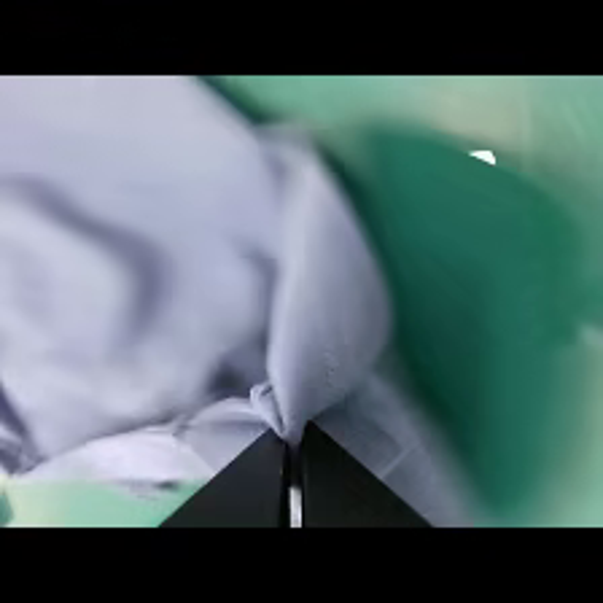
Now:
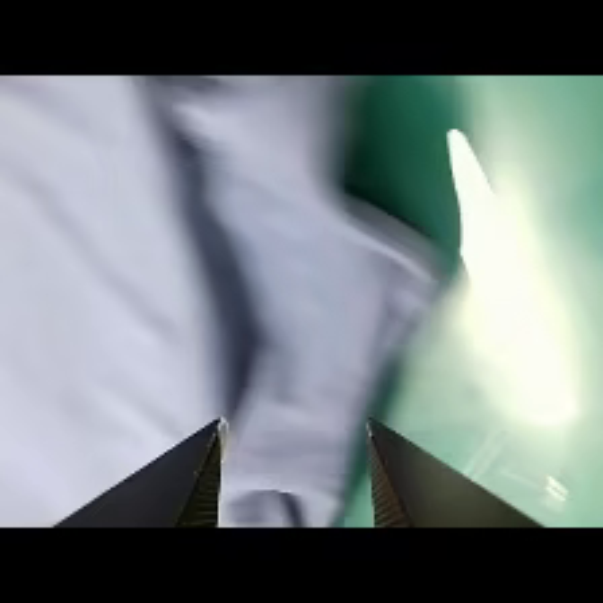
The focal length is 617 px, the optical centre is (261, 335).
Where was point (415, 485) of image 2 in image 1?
on the gripper
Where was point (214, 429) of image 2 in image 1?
on the gripper
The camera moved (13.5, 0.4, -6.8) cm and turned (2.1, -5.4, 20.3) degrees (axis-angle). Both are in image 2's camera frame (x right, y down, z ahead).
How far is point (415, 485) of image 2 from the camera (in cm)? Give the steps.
In image 1: it moves with the camera, so can't triangulate
Depth ~ 12.1 cm
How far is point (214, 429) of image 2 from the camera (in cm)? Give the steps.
In image 1: it moves with the camera, so can't triangulate
Depth ~ 15.5 cm
